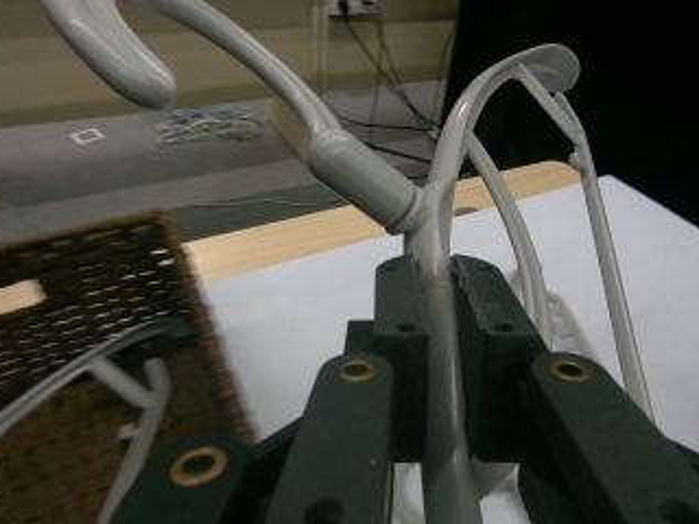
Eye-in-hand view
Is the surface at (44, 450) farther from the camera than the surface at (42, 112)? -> No.
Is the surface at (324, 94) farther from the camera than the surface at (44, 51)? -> Yes.
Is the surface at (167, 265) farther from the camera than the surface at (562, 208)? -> No.
